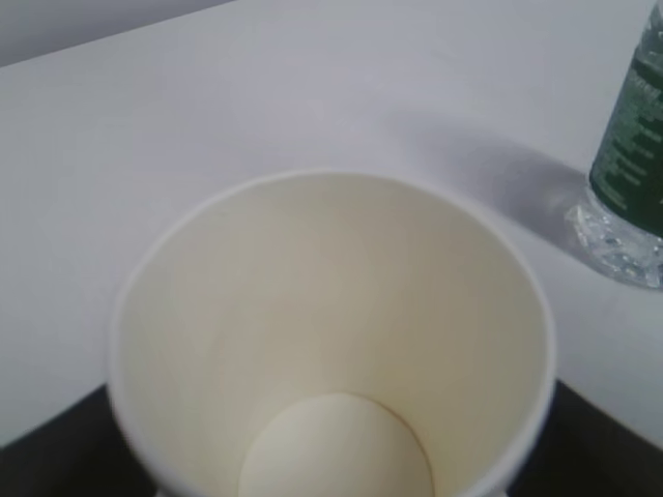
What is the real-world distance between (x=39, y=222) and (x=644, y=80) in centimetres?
24.8

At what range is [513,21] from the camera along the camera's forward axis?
0.417m

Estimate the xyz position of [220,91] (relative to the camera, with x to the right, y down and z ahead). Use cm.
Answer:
(-7.1, -9.0, 32.8)

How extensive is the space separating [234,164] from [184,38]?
0.182 metres

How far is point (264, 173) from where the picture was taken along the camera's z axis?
0.259 metres

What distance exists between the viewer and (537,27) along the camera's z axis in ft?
1.329

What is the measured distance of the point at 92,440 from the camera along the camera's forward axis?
0.073 m

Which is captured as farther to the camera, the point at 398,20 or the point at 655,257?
the point at 398,20

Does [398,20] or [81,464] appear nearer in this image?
[81,464]

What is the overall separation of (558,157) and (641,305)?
10.0 centimetres

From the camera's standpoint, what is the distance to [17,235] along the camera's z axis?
226mm

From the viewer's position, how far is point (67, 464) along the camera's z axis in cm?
6.8

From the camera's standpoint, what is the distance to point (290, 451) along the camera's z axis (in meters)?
0.149

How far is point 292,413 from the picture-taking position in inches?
6.16

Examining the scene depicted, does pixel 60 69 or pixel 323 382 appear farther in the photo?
pixel 60 69

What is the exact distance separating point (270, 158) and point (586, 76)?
0.221 m

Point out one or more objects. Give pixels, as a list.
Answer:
- cup [332,342]

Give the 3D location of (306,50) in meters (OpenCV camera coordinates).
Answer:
(-0.019, -0.133, 0.376)
